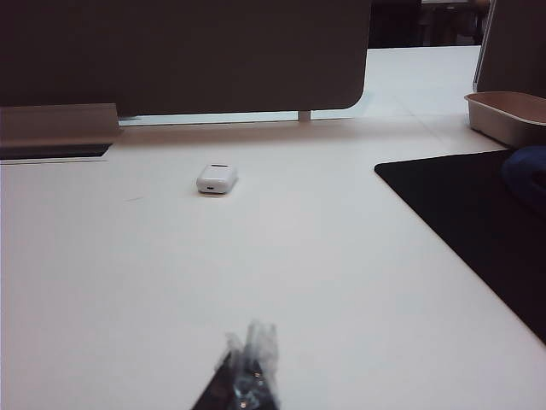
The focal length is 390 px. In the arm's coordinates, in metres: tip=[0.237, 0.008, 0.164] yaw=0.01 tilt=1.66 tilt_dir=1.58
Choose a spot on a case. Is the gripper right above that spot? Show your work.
Case: pixel (215, 178)
Spot straight below the gripper: below the image
Gap right in the image: about -0.078 m
Gap up in the image: about 0.365 m
Image right, in the arm's axes = (cos(yaw), sin(yaw)) = (cos(0.01), sin(0.01)) = (1.000, 0.010)
Image up, in the arm's axes = (-sin(yaw), cos(yaw)) = (-0.010, 1.000)
Move = gap right * image right + gap up * image up = -0.078 * (1.000, 0.010) + 0.365 * (-0.010, 1.000) = (-0.082, 0.364) m
Target = tip + move = (0.237, 0.008) + (-0.082, 0.364) = (0.155, 0.372) m
Length of the move = sqrt((-0.082)^2 + 0.364^2) = 0.373 m
Lined up (within 0.02 m)? 0.373 >= 0.02, so no
